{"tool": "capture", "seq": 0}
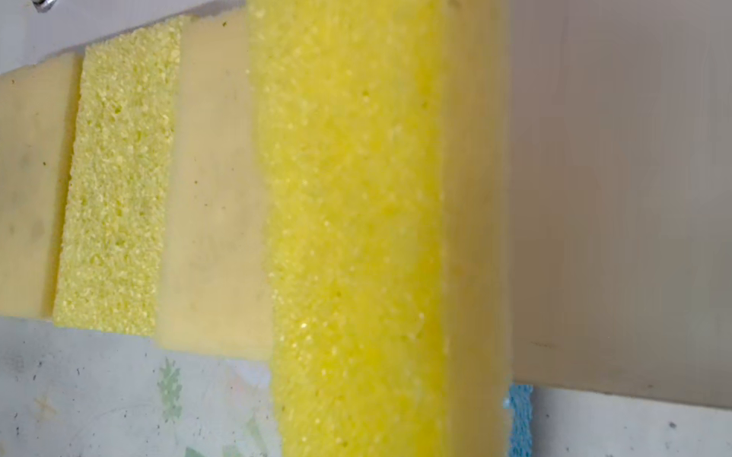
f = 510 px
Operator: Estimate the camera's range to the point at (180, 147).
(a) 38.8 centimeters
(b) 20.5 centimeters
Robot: (b) 20.5 centimeters
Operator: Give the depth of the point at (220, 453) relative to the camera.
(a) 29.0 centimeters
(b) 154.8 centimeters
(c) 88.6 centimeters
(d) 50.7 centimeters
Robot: (a) 29.0 centimeters
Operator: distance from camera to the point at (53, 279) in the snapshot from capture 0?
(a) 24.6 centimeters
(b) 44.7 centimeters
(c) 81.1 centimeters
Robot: (a) 24.6 centimeters
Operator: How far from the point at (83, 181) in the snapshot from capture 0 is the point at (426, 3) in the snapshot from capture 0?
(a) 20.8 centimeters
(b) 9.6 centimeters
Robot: (a) 20.8 centimeters
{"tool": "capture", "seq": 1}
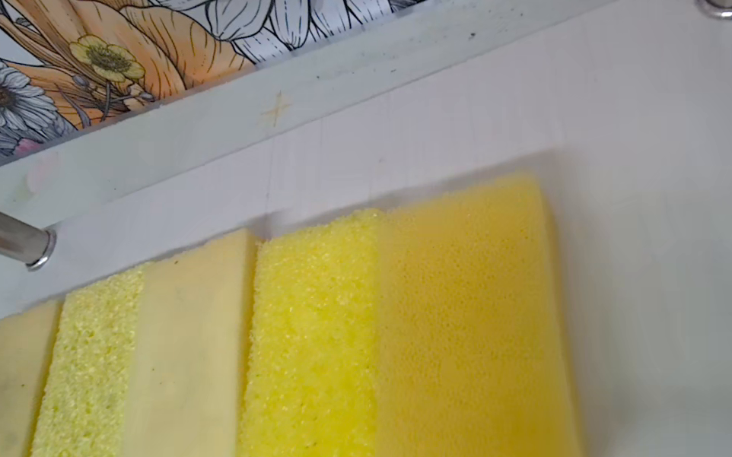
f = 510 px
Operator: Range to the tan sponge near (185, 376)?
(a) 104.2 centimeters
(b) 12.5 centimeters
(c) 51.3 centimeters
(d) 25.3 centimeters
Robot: (d) 25.3 centimeters
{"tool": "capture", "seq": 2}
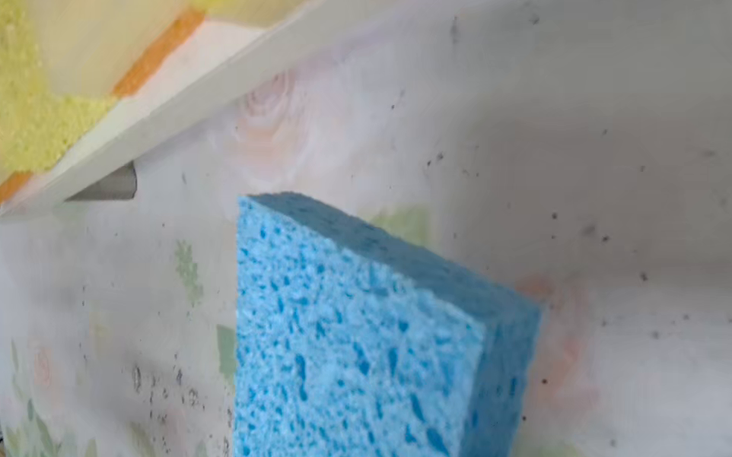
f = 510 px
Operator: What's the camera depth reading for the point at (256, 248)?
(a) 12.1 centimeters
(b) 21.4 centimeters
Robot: (a) 12.1 centimeters
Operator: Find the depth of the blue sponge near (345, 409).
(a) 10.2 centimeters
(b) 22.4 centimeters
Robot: (a) 10.2 centimeters
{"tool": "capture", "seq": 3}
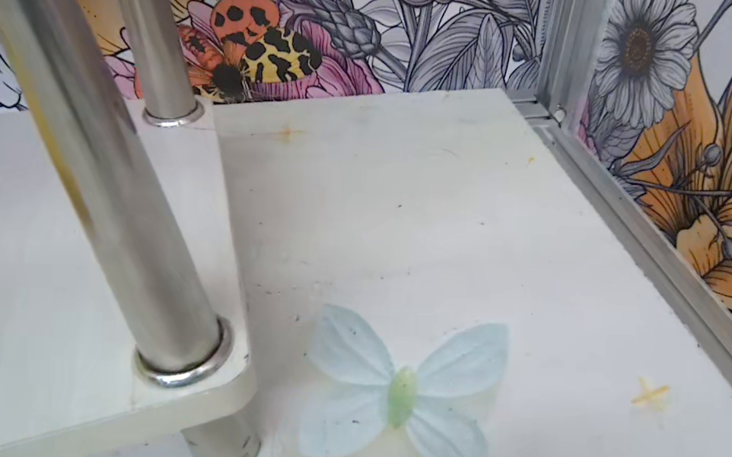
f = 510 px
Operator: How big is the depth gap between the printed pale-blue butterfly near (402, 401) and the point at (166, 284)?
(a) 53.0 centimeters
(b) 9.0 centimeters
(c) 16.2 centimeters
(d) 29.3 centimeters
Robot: (b) 9.0 centimeters
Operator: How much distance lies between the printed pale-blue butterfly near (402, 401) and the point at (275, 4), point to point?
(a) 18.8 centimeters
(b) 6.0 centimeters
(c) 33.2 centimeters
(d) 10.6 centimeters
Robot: (c) 33.2 centimeters
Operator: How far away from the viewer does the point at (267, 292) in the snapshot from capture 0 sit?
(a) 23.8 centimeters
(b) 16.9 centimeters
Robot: (b) 16.9 centimeters
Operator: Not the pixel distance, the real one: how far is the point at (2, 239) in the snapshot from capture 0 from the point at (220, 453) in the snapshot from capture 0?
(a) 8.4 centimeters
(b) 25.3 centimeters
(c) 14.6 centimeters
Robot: (c) 14.6 centimeters
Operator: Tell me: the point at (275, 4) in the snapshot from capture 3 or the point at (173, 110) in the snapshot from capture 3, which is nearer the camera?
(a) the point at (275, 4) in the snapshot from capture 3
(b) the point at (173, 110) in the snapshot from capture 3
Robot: (b) the point at (173, 110) in the snapshot from capture 3
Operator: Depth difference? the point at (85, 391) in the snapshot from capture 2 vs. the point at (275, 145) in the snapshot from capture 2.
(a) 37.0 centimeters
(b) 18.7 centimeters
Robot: (b) 18.7 centimeters
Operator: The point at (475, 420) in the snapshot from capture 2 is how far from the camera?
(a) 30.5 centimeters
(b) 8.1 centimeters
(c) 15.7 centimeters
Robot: (b) 8.1 centimeters
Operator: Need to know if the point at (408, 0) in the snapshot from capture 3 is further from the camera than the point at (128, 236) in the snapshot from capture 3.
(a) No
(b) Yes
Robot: (b) Yes
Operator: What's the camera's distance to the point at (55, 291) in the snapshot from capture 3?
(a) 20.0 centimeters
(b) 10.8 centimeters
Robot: (a) 20.0 centimeters
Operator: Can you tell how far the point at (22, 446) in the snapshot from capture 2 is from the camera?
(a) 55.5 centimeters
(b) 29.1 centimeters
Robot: (a) 55.5 centimeters
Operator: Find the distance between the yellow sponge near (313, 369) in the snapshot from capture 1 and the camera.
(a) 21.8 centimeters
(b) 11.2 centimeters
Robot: (a) 21.8 centimeters
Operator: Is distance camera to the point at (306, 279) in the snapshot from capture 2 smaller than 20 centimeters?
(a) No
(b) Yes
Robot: (b) Yes
